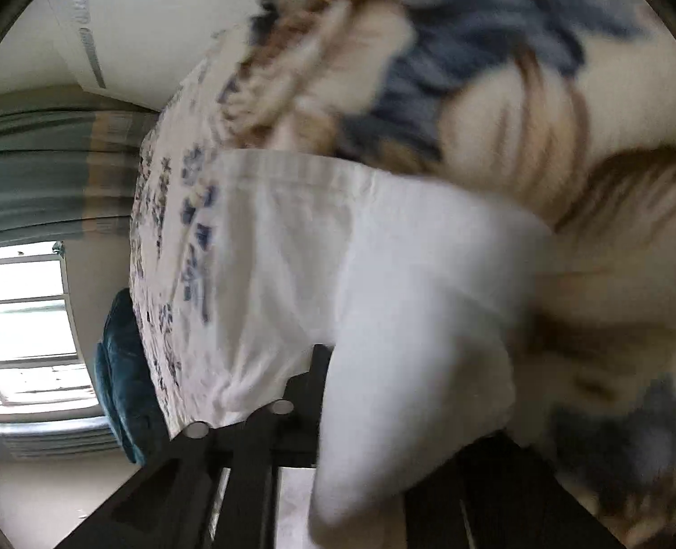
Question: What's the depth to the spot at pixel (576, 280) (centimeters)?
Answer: 5.9 centimeters

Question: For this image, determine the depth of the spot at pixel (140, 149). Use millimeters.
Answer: 1093 millimeters

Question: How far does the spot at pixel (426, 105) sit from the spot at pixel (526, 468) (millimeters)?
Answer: 123 millimeters

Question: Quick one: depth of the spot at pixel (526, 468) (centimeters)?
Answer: 4.5 centimeters

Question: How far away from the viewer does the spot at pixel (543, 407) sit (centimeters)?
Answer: 6.4 centimeters

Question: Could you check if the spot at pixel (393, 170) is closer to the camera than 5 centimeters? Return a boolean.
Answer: False

